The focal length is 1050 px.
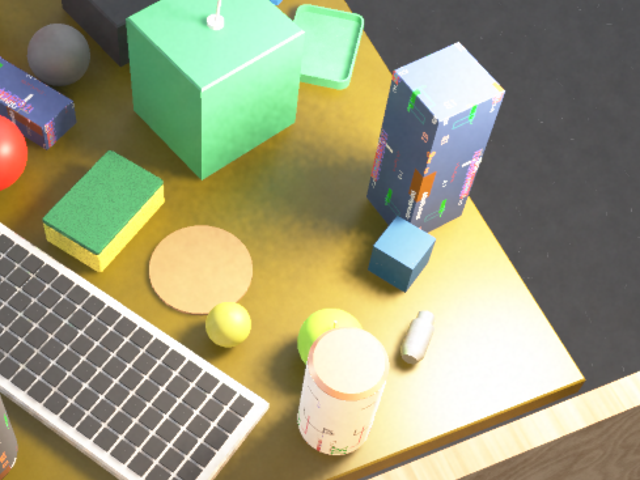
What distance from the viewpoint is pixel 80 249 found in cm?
99.5

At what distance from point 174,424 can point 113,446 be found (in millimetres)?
56

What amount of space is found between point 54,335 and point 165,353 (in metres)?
0.10

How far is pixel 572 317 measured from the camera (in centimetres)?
203.3

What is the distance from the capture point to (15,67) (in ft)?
3.60

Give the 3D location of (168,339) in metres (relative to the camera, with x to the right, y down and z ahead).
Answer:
(-0.140, 0.092, 0.965)

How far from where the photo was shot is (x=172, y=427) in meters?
0.92

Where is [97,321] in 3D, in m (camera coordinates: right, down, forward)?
(-0.205, 0.075, 0.965)

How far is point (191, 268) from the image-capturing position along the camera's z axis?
1.02 metres

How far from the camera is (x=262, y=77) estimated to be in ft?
3.36

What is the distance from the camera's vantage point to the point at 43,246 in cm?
102.3

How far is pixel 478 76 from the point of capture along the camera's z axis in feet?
3.07

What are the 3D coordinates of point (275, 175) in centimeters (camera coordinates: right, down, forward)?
(-4.7, -6.7, 109.6)

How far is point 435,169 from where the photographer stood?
0.97m
